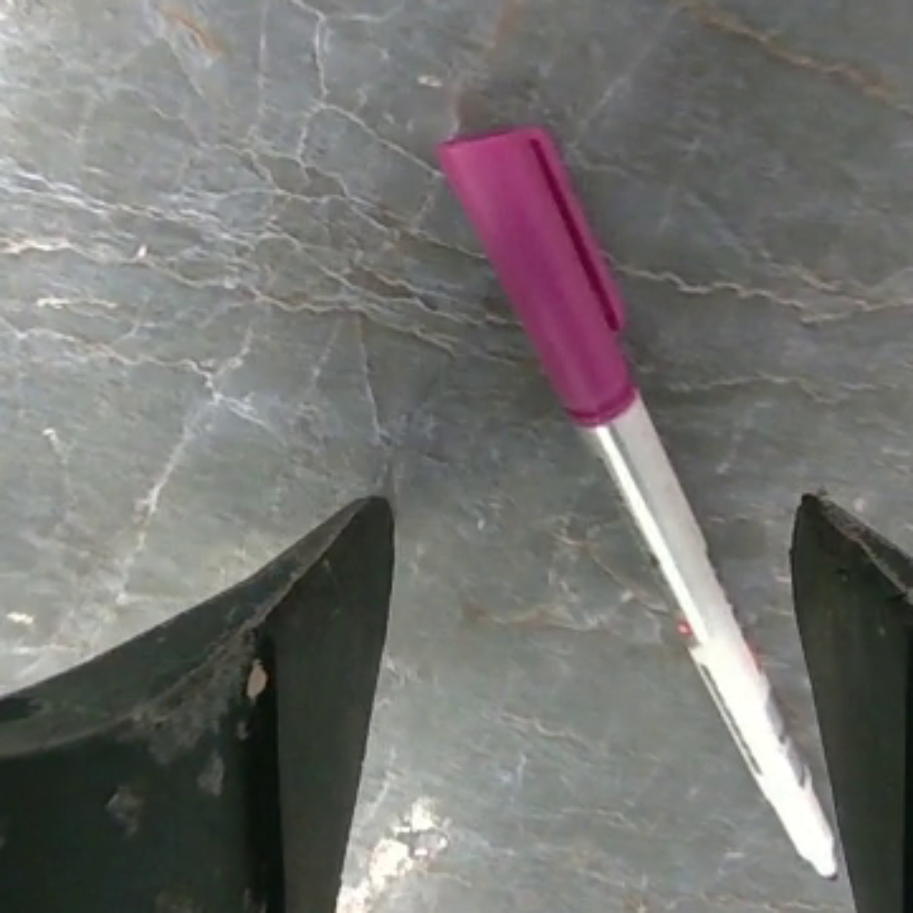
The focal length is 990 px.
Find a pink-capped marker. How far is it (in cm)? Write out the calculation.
Pixel: (512, 180)
Edges: (488, 135), (816, 791)
Size in pixels = sqrt((816 - 488)^2 + (791 - 135)^2) = 733 px
Real size: about 9.1 cm
Distance = focal length * real size / size in pixels = 990 * 9.1 / 733 = 12.3 cm
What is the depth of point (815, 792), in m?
0.117
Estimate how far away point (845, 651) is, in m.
0.105
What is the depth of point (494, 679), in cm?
17.2
